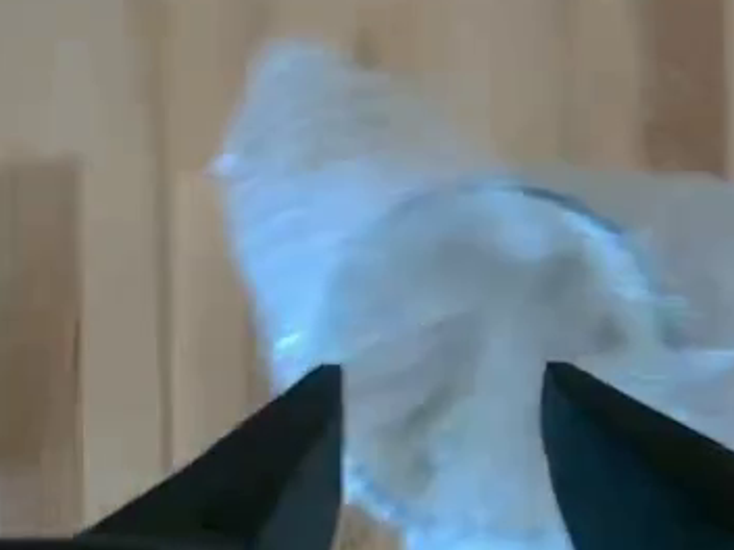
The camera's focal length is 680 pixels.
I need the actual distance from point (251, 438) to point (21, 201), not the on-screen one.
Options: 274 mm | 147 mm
274 mm
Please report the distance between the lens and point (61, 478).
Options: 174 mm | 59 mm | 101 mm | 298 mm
298 mm
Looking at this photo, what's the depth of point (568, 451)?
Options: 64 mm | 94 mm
94 mm
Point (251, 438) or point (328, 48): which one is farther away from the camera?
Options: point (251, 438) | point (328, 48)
point (328, 48)
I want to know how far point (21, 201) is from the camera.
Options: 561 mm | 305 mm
305 mm
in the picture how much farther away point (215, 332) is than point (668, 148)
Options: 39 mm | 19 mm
39 mm
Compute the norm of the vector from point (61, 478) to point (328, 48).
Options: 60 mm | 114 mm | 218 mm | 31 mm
218 mm
